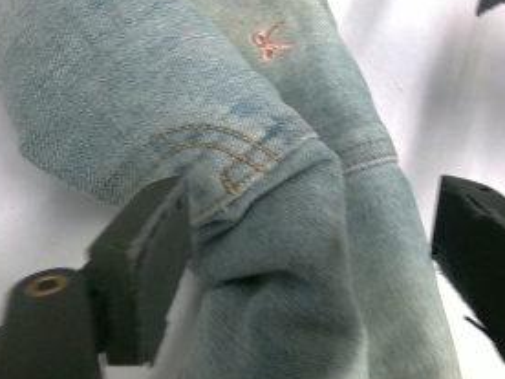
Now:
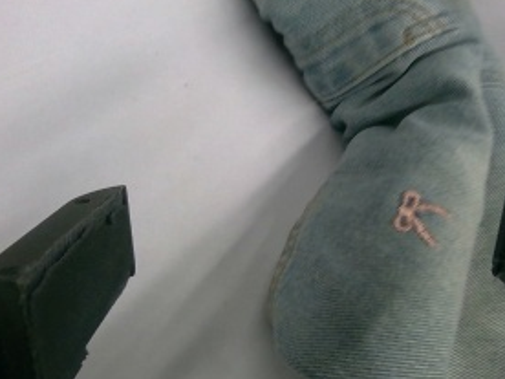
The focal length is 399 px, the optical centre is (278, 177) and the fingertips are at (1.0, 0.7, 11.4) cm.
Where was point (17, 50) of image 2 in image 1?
out of view
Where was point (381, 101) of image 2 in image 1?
[222, 256]
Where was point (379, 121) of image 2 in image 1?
[227, 280]
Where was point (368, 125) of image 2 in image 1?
[215, 285]
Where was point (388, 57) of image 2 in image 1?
[211, 208]
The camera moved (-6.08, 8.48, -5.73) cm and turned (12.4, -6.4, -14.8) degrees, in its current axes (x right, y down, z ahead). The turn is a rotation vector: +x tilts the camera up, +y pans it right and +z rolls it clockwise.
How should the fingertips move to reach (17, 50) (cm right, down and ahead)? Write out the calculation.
Match in image 1: out of view, so can't triangulate
Depth by eye ≈ 17.3 cm
Right of the camera ≈ -11.5 cm
Down from the camera ≈ -5.6 cm
From the fingertips = (right, down, depth) - fingertips = (-11.5, -5.6, 17.3) - (1.0, 0.7, 11.4) = (-12.5, -6.3, 5.9) cm
Would the fingertips close on that exact spot? no
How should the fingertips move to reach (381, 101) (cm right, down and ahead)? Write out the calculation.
Match in image 1: (222, 256)
Lens distortion: small
Corrected for the turn = (222, 256) rotated by (-12.4, 6.4, 14.8) degrees = (234, 336)
Shift in y = 336 - 101 = 235 px
Pixels from centre = 336 - 177 = 159 px
Depth = (focal length · move down - pixels from centre · move ahead) / shift = (399 · 8.48 - 159 · (-5.73)) / 235 = (3383.52 - (-911.07)) / 235 = 4294.59 / 235 = 18.3 cm
Right of the camera = (x - centre x) · depth / focal length = (381 - 278) · 18.3 / 399 = 4.7 cm
Down from the camera = (y - centre y) · depth / focal length = (101 - 177) · 18.3 / 399 = -3.5 cm
From the fingertips = (right, down, depth) - fingertips = (4.7, -3.5, 18.3) - (1.0, 0.7, 11.4) = (3.7, -4.2, 6.9) cm
Would the fingertips close on that exact spot? no
